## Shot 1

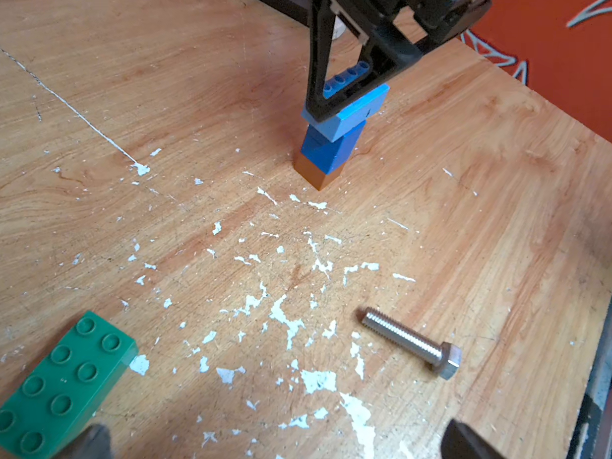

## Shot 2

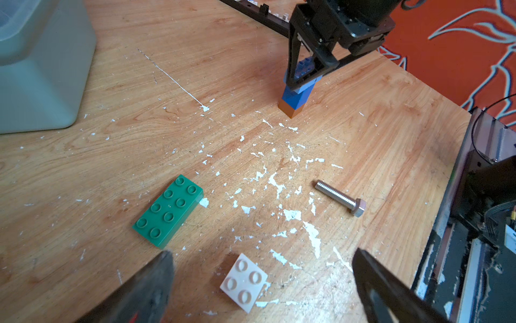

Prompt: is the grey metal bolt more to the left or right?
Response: right

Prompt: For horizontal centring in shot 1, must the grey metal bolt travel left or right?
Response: left

